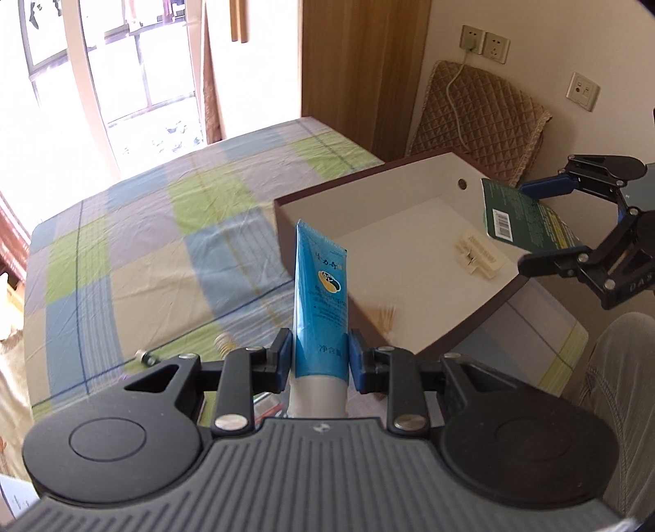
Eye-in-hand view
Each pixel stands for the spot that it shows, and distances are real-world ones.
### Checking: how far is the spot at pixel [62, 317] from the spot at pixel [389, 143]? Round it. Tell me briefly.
Close to 115 cm.

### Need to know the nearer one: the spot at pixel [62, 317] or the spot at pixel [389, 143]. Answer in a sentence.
The spot at pixel [62, 317] is nearer the lens.

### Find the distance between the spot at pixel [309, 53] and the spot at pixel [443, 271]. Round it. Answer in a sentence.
I'd say 63 cm.

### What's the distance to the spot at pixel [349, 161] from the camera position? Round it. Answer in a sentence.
I'd estimate 64 cm.

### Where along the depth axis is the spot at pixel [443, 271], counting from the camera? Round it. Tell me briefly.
Roughly 45 cm.

